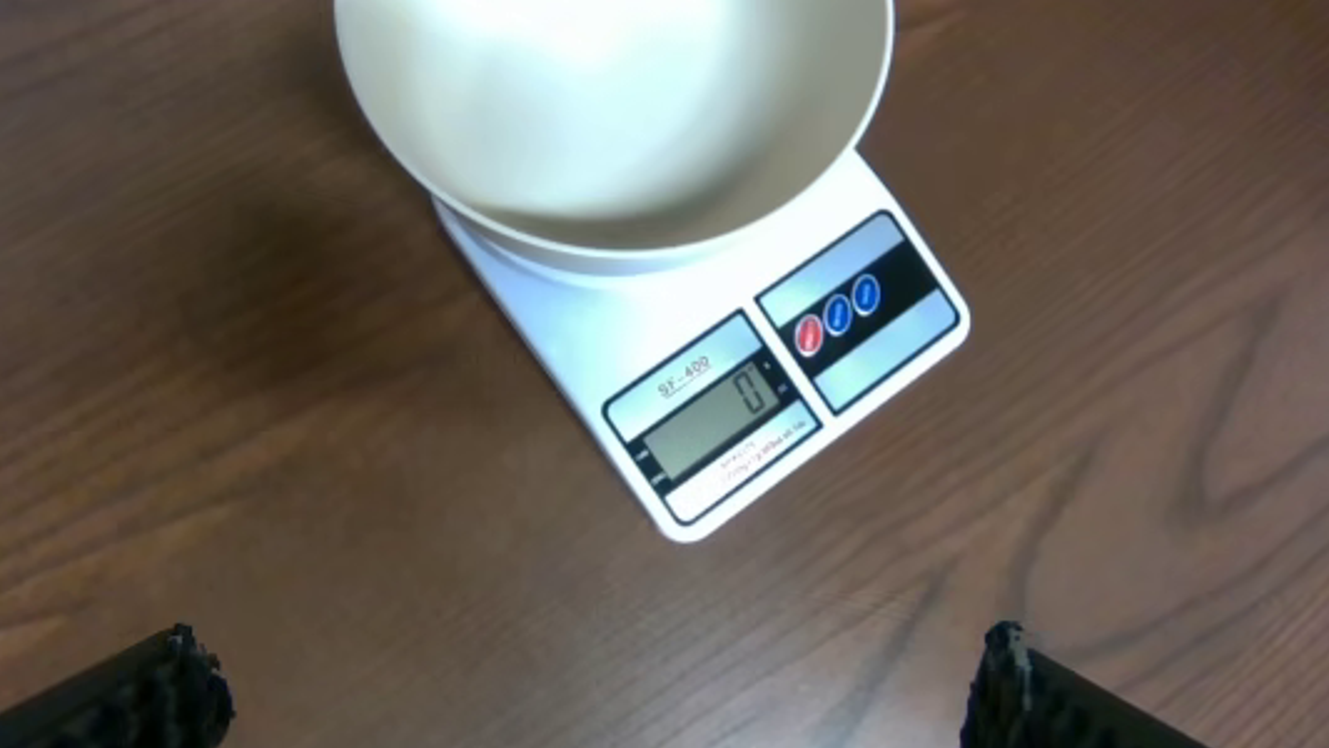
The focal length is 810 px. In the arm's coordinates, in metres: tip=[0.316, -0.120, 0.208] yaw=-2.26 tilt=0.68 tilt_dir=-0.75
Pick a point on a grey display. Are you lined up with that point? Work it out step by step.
Grey display: pixel (724, 402)
Spot straight below the gripper: (568, 619)
Gap right in the image ~ 0.057 m
Gap up in the image ~ 0.080 m
Image right, in the arm's axes = (cos(yaw), sin(yaw)) = (cos(-2.26), sin(-2.26)) = (-0.636, -0.772)
Image up, in the arm's axes = (-sin(yaw), cos(yaw)) = (0.772, -0.636)
Move = gap right * image right + gap up * image up = 0.057 * (-0.636, -0.772) + 0.080 * (0.772, -0.636) = (0.026, -0.095) m
Goal = tip + move = (0.316, -0.120) + (0.026, -0.095) = (0.342, -0.215) m
Length of the move = sqrt(0.026**2 + (-0.095)**2) = 0.098 m
Lined up (within 0.02 m)? 0.098 >= 0.02, so no
